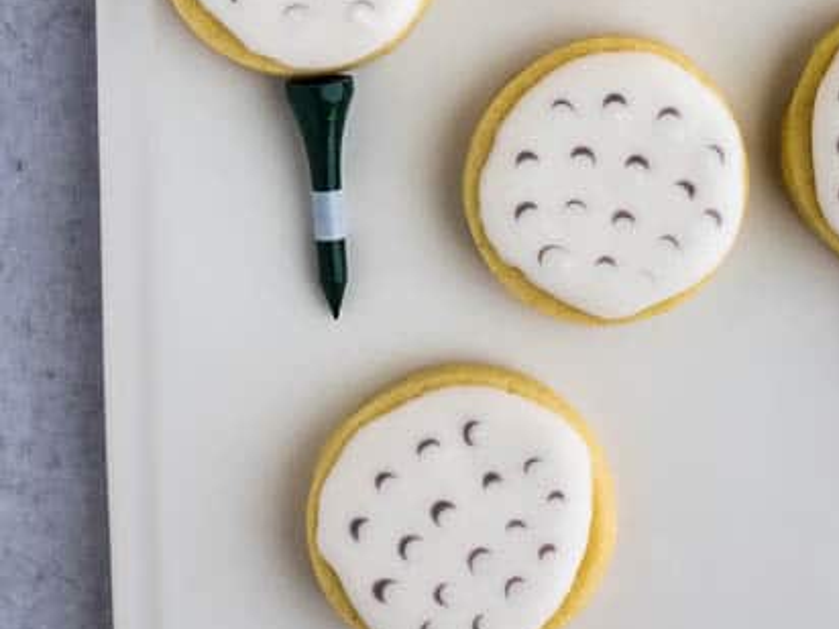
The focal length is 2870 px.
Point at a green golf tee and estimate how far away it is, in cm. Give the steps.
Pixel: (324, 172)
Opposite edges: (318, 76), (337, 316)
Size in pixels = √((337 − 318)² + (316 − 76)²) = 241 px
Actual size ≈ 3.8 cm
Depth = focal length × actual size / size in pixels = 2870 × 3.8 / 241 = 45.3 cm
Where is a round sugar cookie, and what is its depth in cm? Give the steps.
Pixel: (461, 518)
Opposite edges: (322, 587), (599, 448)
Size in pixels = √((599 − 322)² + (587 − 448)²) = 310 px
Actual size ≈ 4.9 cm
Depth = focal length × actual size / size in pixels = 2870 × 4.9 / 310 = 45.4 cm
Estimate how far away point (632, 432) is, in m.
0.461
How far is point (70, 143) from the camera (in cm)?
47.6
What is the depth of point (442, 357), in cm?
46.1
